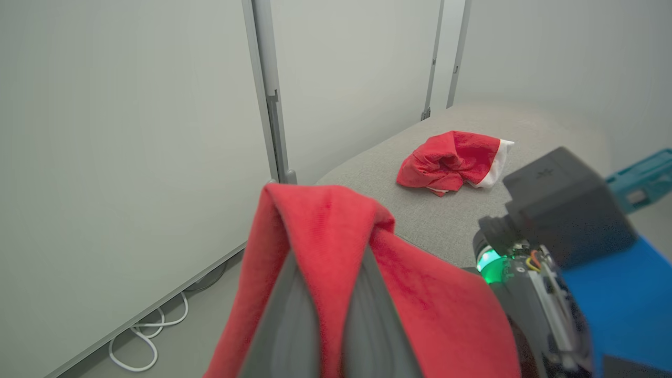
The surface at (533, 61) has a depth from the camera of 105.0 cm.
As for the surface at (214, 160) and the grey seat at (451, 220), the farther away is the surface at (214, 160).
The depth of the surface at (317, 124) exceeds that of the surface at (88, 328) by 36.0 cm.
